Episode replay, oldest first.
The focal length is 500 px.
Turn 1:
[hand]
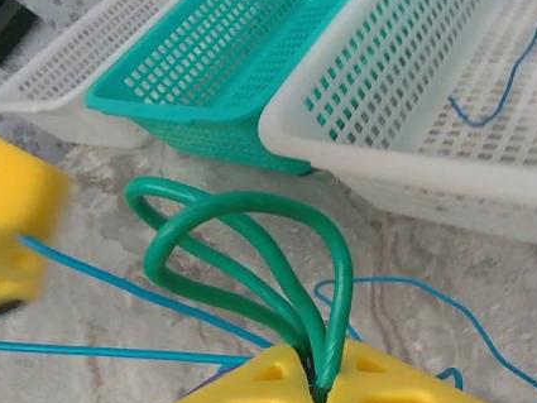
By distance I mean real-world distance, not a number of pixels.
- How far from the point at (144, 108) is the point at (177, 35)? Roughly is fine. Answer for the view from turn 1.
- 17 centimeters
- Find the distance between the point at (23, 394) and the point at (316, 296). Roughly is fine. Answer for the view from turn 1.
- 26 centimeters
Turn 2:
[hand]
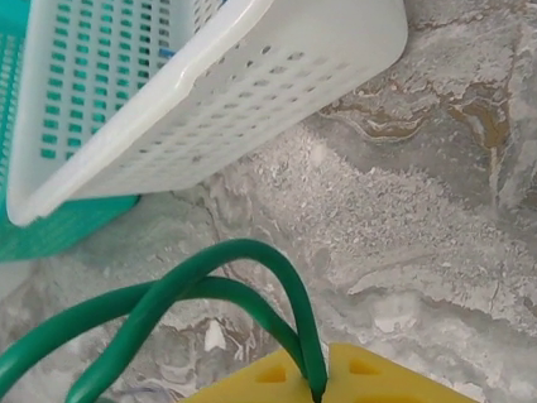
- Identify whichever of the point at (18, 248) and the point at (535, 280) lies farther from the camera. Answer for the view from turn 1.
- the point at (535, 280)
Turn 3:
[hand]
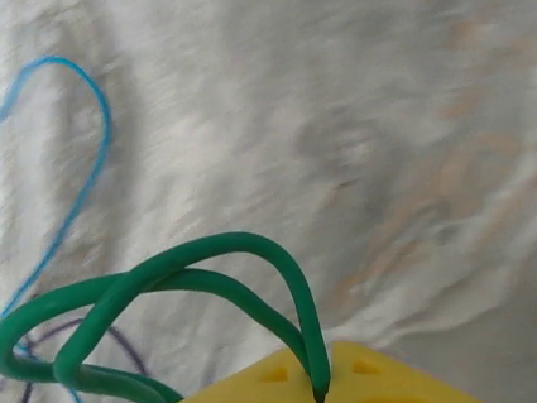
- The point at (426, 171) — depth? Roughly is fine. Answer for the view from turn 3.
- 11 centimeters
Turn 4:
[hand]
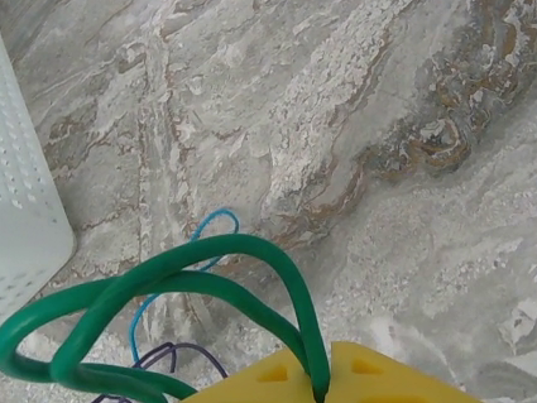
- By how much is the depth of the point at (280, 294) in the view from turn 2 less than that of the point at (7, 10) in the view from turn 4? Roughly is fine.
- 17 centimeters
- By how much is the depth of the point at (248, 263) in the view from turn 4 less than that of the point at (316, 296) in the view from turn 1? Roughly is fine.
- 9 centimeters
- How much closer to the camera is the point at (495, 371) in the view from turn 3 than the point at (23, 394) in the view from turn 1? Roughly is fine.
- 31 centimeters
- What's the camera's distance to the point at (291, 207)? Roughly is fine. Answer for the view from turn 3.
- 13 centimeters
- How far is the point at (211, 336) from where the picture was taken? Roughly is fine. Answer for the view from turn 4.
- 25 centimeters
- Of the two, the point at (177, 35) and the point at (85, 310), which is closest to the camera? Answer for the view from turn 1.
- the point at (85, 310)
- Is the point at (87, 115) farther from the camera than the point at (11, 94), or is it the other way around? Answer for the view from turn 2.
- the point at (11, 94)
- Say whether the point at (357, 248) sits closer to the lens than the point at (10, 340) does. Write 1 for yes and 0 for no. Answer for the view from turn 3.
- 0
